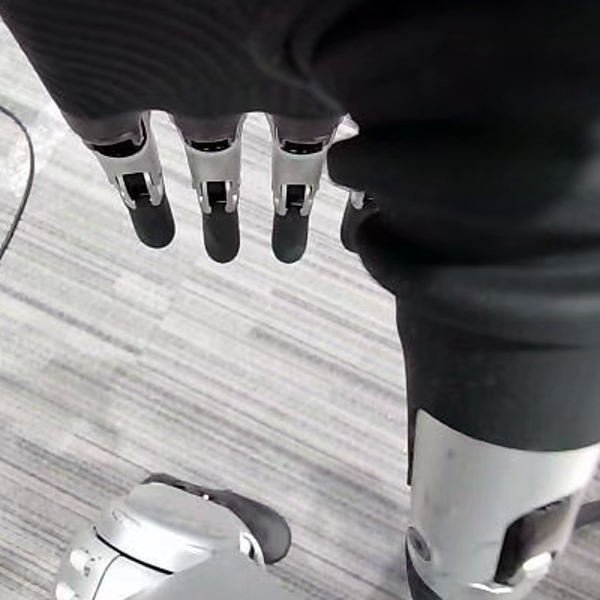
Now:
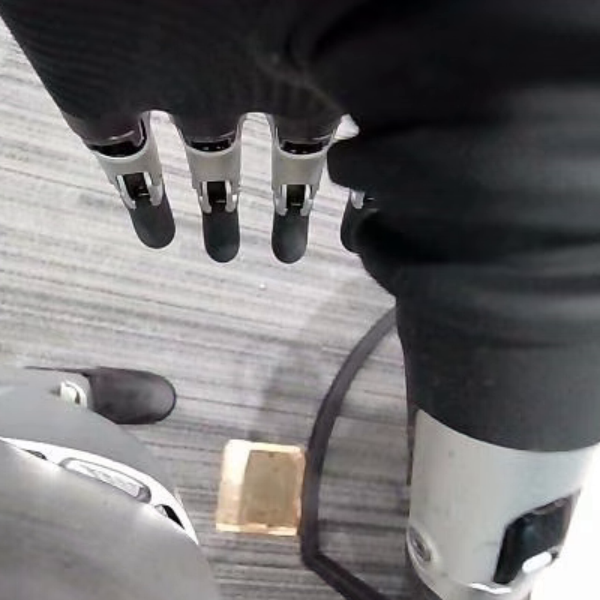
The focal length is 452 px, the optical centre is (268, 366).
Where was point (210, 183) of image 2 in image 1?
on the gripper
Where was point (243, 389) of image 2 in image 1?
[360, 558]
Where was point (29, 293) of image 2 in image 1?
[186, 403]
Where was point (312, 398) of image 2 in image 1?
hidden
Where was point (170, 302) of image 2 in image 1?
[308, 442]
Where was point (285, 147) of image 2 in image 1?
on the gripper
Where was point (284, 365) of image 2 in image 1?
hidden
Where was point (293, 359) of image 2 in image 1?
hidden
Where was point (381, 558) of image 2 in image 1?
out of view
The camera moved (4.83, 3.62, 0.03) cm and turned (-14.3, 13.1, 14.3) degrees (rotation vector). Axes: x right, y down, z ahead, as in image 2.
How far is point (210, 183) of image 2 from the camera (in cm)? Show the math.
In image 1: it moves with the camera, so can't triangulate
Depth ≈ 16.4 cm
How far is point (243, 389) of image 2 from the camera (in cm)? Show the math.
In image 1: (360, 558)
Lens distortion: small
Without the rotation = (360, 558) rotated by (14.3, -13.1, -14.3) degrees = (281, 419)
Disparity in x = 281 - 243 = 38 px
Pixels from centre = 281 - 268 = 13 px
Depth = (focal length · move right - pixels from centre · move ahead) / disparity = (452 · 4.83 - 13 · 0.03) / 38 = (2183.16 - 0.39) / 38 = 2182.77 / 38 = 57.4 cm
